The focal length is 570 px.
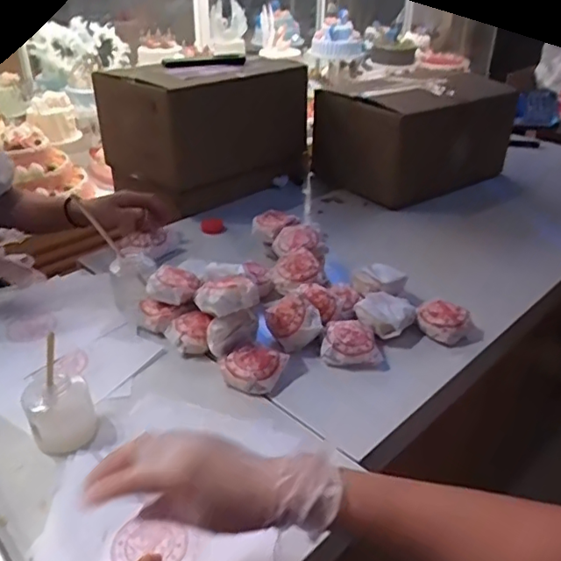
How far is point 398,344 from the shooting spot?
0.738 meters

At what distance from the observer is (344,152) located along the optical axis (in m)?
1.179

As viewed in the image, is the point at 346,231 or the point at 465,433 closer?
the point at 465,433

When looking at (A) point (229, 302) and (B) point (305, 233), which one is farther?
(B) point (305, 233)

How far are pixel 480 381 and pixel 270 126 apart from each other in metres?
0.611

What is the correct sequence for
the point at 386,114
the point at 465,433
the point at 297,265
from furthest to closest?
the point at 386,114 → the point at 465,433 → the point at 297,265

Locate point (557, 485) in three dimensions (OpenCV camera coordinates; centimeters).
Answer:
(49.5, 36.6, 102.2)

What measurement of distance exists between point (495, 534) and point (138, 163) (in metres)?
0.889

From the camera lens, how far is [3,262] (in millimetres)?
768

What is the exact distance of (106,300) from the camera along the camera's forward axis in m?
0.826

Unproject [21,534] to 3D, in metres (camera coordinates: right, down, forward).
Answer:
(-0.236, 0.231, 0.520)

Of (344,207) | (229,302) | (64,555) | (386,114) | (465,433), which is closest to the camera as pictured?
(64,555)

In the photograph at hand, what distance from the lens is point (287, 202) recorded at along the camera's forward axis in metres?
1.136

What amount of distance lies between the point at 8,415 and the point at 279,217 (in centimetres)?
46.8

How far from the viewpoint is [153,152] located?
1.027 metres

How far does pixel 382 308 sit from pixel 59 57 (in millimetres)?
1754

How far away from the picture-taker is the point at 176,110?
3.235 ft

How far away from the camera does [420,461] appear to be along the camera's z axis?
3.108 feet

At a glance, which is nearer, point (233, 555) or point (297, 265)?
point (233, 555)

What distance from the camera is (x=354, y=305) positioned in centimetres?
77.4

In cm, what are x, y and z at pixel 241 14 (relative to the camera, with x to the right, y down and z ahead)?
(-16.9, -114.9, 246.7)

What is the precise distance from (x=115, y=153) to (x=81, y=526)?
0.765 m

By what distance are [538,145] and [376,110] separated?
513 millimetres
